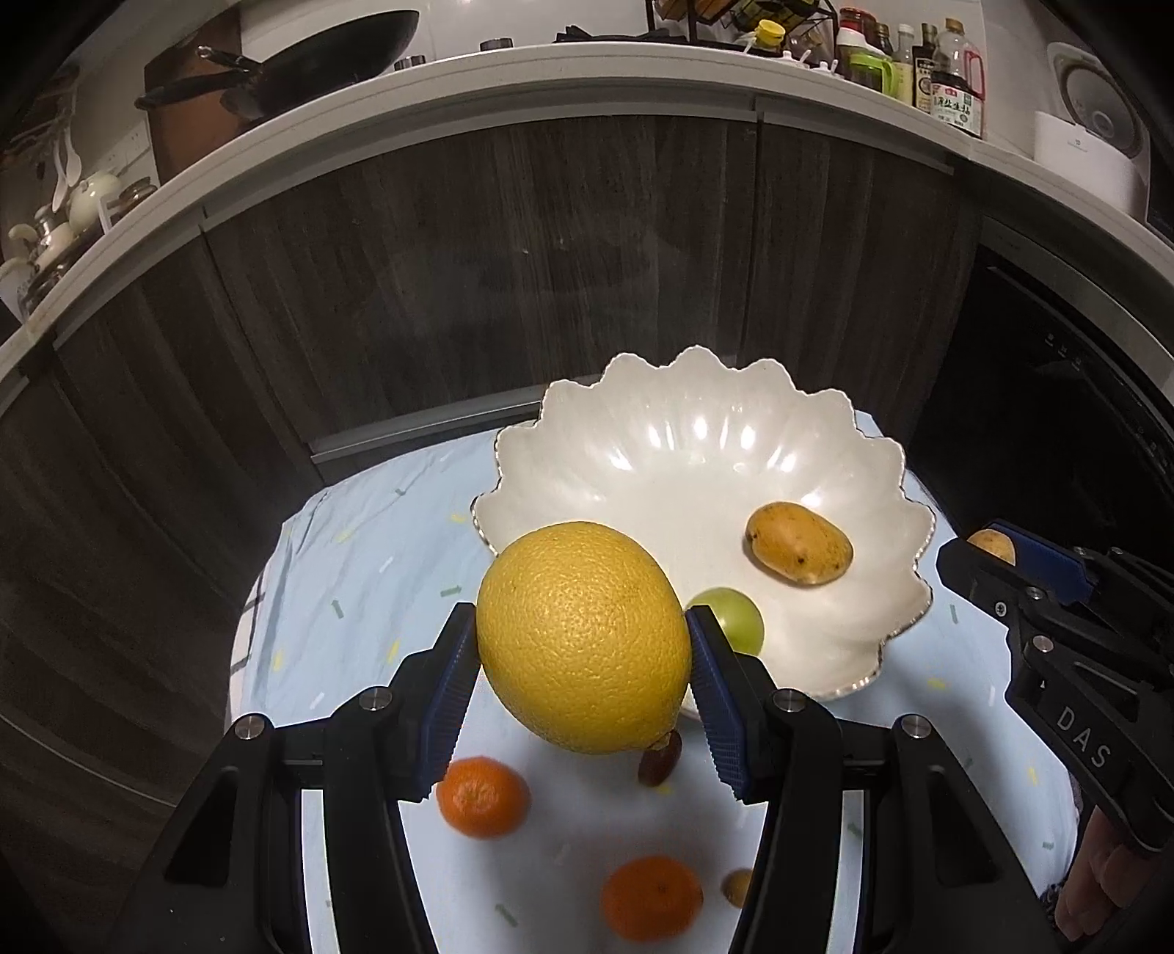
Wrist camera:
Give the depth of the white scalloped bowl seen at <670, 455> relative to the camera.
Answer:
approximately 34.9cm
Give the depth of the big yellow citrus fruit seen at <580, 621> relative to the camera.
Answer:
approximately 9.1cm
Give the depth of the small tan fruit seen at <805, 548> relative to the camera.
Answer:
approximately 25.0cm
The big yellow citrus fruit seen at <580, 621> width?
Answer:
approximately 4.7cm
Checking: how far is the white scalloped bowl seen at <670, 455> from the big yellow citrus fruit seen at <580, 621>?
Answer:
approximately 27.5cm
